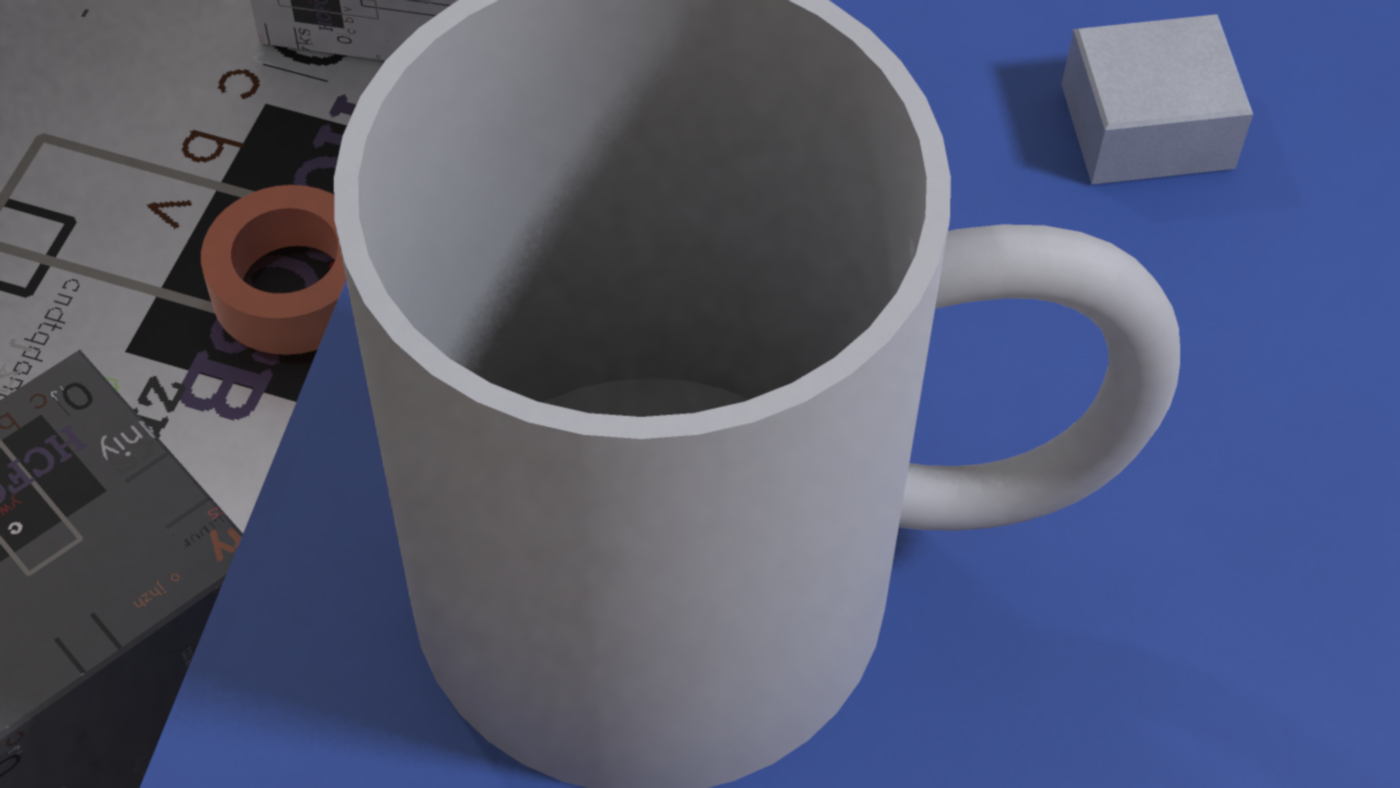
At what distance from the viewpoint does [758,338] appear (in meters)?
0.372

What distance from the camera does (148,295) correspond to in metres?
0.706

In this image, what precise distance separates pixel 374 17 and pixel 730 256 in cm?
41.1

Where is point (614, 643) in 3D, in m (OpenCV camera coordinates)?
(-0.012, 0.034, 0.311)

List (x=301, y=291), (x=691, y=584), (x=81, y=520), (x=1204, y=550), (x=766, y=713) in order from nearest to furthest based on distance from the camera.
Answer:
(x=691, y=584), (x=766, y=713), (x=1204, y=550), (x=81, y=520), (x=301, y=291)

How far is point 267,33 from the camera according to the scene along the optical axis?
0.756 m

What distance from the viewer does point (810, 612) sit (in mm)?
319

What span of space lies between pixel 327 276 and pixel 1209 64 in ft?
1.121

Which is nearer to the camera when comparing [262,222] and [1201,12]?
[1201,12]

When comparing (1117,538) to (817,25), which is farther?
(1117,538)

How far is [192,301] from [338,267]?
0.051 meters

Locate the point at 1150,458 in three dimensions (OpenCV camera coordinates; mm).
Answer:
(76, 11, 387)

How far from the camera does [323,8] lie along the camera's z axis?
74.1 centimetres

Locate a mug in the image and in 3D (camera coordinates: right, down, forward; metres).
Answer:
(673,289), at (-0.004, -0.017, 0.368)

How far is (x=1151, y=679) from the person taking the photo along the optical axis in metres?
0.364

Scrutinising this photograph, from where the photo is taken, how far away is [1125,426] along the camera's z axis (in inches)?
12.94

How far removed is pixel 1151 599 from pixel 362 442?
0.133 metres

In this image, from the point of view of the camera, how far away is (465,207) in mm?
331
